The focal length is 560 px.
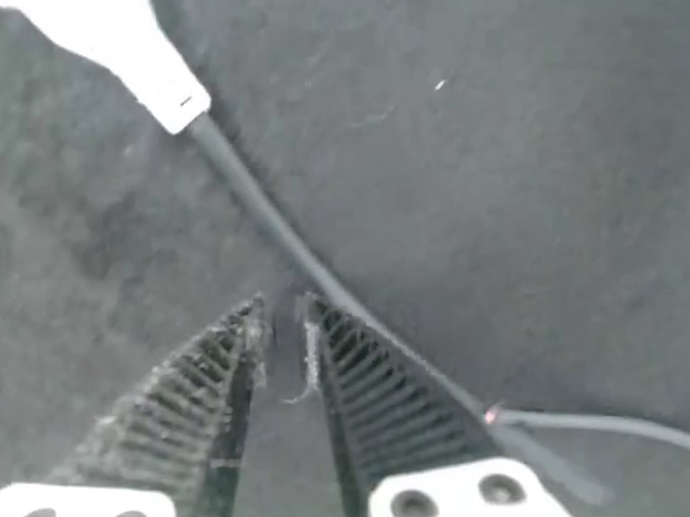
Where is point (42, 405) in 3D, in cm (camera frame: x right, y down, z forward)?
(-7.1, 3.5, 13.1)

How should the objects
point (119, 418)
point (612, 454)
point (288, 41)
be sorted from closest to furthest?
point (119, 418) < point (288, 41) < point (612, 454)

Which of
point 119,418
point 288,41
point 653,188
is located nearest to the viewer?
point 119,418

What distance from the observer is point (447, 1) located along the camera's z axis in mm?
115

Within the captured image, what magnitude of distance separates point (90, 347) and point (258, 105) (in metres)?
0.067

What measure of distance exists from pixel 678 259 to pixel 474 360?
0.056 m

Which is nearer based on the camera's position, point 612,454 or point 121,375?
point 121,375

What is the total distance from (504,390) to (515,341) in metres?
0.014

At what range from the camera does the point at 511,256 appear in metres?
0.136

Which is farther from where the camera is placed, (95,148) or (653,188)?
(653,188)

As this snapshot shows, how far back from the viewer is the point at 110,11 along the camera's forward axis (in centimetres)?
10.6

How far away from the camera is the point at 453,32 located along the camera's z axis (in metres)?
0.117

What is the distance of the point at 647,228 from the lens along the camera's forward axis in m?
0.139

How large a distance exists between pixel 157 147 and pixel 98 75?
18 millimetres

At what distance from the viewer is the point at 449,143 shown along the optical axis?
12.5 cm

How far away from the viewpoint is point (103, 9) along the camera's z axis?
10.6 centimetres

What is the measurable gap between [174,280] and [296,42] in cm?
5.8

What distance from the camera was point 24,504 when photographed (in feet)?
0.240

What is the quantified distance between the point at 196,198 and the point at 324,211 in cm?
2.8

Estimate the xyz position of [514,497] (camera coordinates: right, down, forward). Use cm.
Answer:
(2.3, 3.3, 8.0)

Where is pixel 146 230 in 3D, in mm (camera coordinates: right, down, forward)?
(-44, -6, 121)

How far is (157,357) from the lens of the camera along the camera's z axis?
0.430 feet
